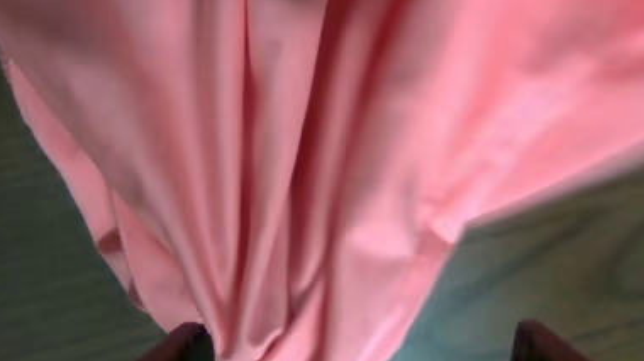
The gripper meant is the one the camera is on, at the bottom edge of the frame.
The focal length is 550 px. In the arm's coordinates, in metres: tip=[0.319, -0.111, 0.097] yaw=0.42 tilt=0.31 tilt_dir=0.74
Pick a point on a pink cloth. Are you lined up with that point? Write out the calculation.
Pink cloth: pixel (348, 43)
Going straight down, the gripper lands at: (280, 195)
Offset right in the picture ≈ 0.025 m
Offset up in the picture ≈ 0.038 m
Picture right, in the arm's axes = (cos(yaw), sin(yaw)) = (cos(0.42), sin(0.42)) = (0.913, 0.408)
Picture up, in the arm's axes = (-sin(yaw), cos(yaw)) = (-0.408, 0.913)
Move = offset right × picture right + offset up × picture up = 0.025 × (0.913, 0.408) + 0.038 × (-0.408, 0.913) = (0.007, 0.045) m
Goal = tip + move = (0.319, -0.111) + (0.007, 0.045) = (0.326, -0.066) m
Distance to move = √(0.007² + 0.045²) = 0.046 m
Lined up (within 0.02 m)? 0.046 ≥ 0.02, so no
